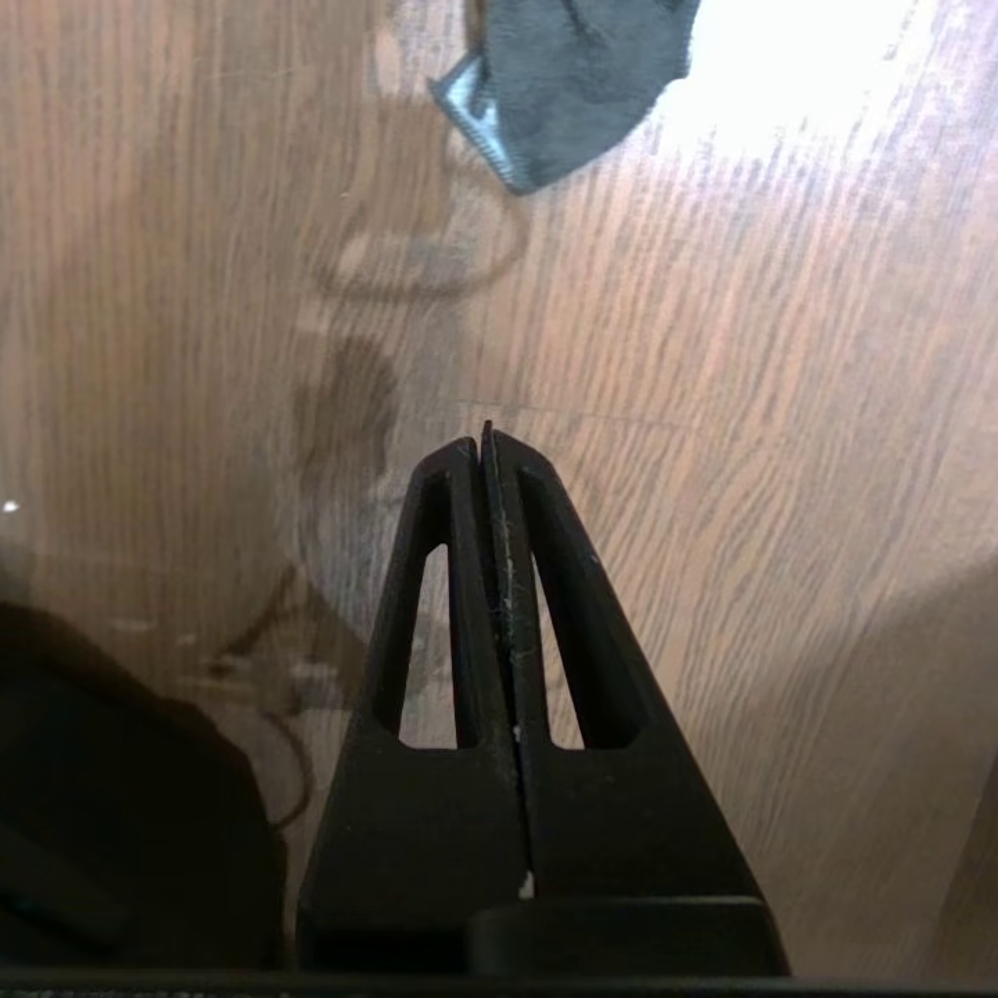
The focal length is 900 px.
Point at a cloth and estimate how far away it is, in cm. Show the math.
Pixel: (573, 76)
Edge pixels: (434, 97), (659, 97)
Apparent size = 659 - 434 = 225 px
True size ≈ 9.6 cm
Depth = focal length · true size / apparent size = 900 · 9.6 / 225 = 38.4 cm
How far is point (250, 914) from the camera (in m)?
0.510
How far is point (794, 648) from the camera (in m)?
0.525
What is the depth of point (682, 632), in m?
0.524
